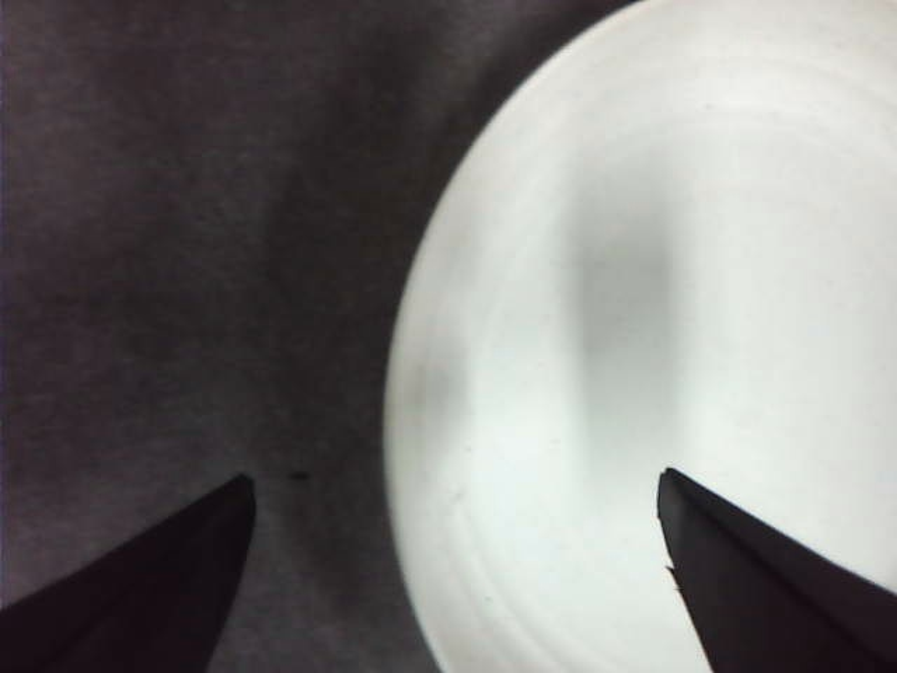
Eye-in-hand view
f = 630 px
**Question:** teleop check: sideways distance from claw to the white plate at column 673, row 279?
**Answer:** 5.4 cm right

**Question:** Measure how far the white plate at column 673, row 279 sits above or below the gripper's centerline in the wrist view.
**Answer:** 2.7 cm up

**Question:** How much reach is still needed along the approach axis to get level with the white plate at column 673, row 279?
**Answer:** 5.4 cm

